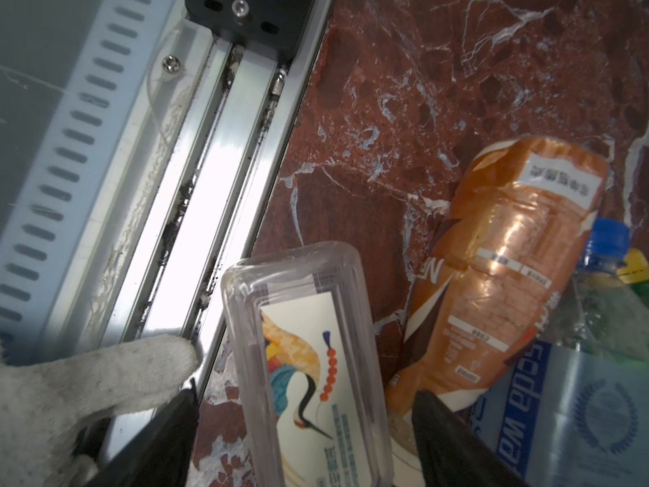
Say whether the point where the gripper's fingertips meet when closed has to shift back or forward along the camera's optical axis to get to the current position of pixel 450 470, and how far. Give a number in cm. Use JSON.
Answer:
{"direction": "back", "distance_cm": 1.9}

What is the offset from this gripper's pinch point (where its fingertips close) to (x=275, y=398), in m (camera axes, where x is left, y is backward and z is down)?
(0.009, -0.003, 0.000)

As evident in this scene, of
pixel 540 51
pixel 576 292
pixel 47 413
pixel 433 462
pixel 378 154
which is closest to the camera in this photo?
pixel 433 462

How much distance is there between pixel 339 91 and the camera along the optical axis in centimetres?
17.8

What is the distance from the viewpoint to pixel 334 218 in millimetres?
171

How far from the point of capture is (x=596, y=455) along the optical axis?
0.122 m

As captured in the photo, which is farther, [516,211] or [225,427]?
[225,427]

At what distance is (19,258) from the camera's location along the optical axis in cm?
13.7

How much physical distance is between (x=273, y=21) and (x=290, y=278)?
6.08 inches

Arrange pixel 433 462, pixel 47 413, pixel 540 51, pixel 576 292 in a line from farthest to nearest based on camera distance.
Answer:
pixel 540 51 > pixel 576 292 > pixel 47 413 > pixel 433 462

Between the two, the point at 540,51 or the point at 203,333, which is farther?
the point at 540,51

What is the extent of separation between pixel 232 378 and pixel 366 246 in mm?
107

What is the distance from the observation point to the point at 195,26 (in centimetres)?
16.4

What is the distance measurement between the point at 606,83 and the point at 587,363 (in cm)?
19.4

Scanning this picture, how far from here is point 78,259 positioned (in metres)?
0.142

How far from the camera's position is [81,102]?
0.149m

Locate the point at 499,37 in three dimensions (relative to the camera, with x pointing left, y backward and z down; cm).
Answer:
(-11.9, -20.0, -13.2)

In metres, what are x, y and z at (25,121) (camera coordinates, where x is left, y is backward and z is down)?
(0.171, -0.143, -0.066)

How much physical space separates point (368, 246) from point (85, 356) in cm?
15.6

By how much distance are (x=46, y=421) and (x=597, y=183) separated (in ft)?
0.809

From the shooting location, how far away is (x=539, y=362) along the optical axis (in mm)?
136

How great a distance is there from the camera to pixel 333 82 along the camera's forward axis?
178 mm

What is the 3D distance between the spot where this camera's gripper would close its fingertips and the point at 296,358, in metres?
0.013

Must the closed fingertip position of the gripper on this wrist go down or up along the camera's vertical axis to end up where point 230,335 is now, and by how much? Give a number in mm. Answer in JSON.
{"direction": "up", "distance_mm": 19}

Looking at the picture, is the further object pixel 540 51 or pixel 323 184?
pixel 540 51

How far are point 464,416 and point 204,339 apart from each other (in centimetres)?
14.0

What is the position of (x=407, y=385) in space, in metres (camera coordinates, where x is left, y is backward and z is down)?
(-0.040, -0.138, 0.066)
